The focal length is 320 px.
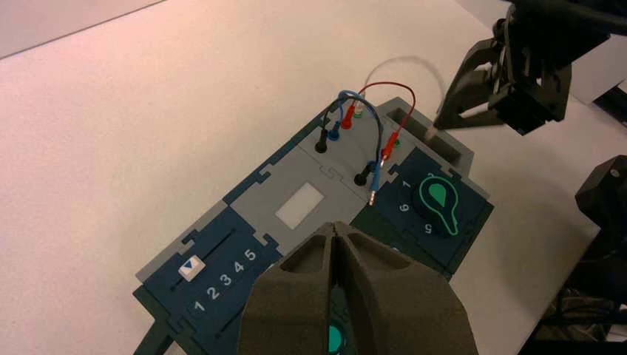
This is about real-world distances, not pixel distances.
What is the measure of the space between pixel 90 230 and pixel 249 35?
1.205 ft

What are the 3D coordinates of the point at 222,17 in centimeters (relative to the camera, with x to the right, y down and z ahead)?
(-15.0, -27.1, 53.4)

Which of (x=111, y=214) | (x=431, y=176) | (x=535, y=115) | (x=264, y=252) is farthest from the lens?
(x=111, y=214)

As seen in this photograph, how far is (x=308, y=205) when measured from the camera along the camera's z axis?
0.320 m

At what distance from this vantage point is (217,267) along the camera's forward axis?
0.924ft

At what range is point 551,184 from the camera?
48.1cm

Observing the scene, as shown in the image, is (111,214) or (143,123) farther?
(143,123)

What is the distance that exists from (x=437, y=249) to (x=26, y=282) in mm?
426

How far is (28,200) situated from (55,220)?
43mm

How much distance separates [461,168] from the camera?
1.202ft

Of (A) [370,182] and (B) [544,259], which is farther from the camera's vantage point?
(B) [544,259]

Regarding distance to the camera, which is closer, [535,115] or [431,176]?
[535,115]

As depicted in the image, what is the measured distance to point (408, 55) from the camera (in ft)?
1.819

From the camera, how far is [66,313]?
325 mm

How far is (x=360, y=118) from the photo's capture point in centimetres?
37.5

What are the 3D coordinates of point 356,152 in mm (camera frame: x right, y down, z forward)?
(48, -28, 354)

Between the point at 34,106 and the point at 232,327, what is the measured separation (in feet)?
1.326

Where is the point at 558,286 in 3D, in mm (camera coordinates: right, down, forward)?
(321, 141, 413)

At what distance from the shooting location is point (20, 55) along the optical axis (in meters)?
0.451

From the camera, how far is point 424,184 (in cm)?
32.7

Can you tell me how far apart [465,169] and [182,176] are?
34.2 centimetres

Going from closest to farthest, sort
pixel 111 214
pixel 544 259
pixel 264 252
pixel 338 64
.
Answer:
pixel 264 252, pixel 111 214, pixel 544 259, pixel 338 64

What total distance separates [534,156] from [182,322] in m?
0.538
